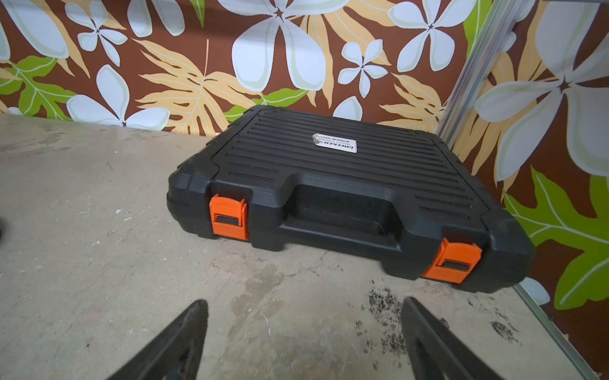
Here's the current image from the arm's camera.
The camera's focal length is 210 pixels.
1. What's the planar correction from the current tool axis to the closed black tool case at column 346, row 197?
right by 1.8in / down by 0.9in
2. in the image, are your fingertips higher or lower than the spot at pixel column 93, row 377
higher
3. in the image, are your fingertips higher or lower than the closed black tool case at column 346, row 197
lower
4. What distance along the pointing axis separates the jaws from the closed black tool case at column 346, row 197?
5.7in
